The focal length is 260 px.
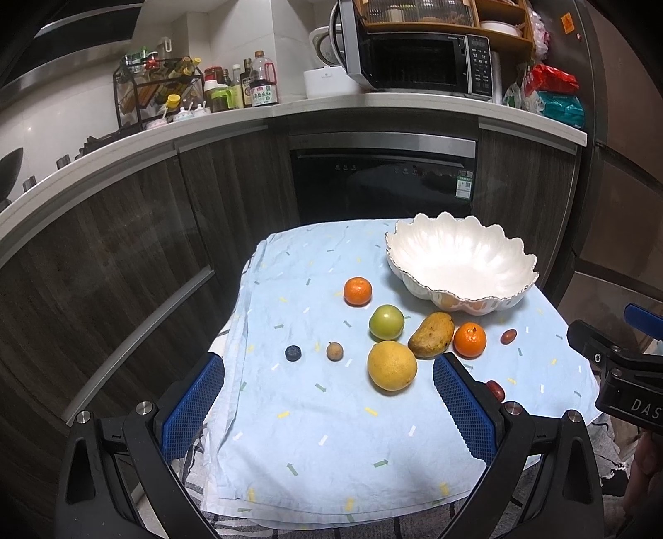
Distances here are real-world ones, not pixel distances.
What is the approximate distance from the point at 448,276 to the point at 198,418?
450mm

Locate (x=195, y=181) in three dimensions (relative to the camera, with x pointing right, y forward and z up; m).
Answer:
(-0.327, 0.530, 0.248)

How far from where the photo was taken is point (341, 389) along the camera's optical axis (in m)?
0.29

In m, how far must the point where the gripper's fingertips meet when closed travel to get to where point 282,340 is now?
0.24

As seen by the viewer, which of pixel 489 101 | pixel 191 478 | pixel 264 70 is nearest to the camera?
pixel 191 478

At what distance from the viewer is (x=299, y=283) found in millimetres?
454

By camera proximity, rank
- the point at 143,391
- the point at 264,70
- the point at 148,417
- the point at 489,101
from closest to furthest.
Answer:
the point at 148,417, the point at 143,391, the point at 489,101, the point at 264,70

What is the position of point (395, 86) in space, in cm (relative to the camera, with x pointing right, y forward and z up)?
(23.4, 67.2, 68.4)

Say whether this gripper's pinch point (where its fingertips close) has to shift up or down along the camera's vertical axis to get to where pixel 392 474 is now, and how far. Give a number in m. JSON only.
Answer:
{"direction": "down", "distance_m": 0.155}

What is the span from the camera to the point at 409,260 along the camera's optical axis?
0.46 m

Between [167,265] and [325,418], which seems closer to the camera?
[325,418]

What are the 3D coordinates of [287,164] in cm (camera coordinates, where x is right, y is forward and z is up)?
(-14.2, 80.3, 40.5)

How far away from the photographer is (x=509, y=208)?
0.58 meters

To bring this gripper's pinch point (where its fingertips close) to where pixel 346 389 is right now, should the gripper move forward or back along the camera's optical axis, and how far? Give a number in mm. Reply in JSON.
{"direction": "forward", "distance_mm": 154}

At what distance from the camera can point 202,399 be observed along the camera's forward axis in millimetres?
80

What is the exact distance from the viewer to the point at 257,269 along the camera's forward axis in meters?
0.49

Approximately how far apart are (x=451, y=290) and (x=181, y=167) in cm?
62.6

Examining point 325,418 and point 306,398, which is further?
point 306,398

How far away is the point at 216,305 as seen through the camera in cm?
69.4

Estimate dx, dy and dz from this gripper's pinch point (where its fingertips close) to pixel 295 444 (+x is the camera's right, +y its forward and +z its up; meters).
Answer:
(-0.035, 0.101, -0.138)

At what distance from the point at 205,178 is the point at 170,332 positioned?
40.1 centimetres

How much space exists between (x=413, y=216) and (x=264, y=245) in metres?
0.46

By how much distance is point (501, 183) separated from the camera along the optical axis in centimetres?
54.9

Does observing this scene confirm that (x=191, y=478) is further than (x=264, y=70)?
No

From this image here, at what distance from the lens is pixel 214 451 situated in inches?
8.36

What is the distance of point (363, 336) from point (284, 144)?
70.7cm

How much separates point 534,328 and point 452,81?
0.80m
